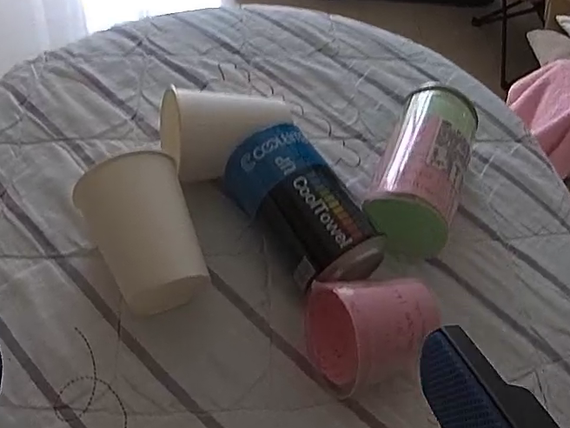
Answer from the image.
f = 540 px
### A cursor meant for the white paper cup at (x=129, y=201) was placed on the small pink cup at (x=366, y=331) by mistake. Which direction, as seen in this photo, corrects it: right or left?
left

### Sweeping across the image from its left edge, which of the white paper cup at (x=129, y=201) or the small pink cup at (x=366, y=331) would the gripper draw level with first?
the white paper cup

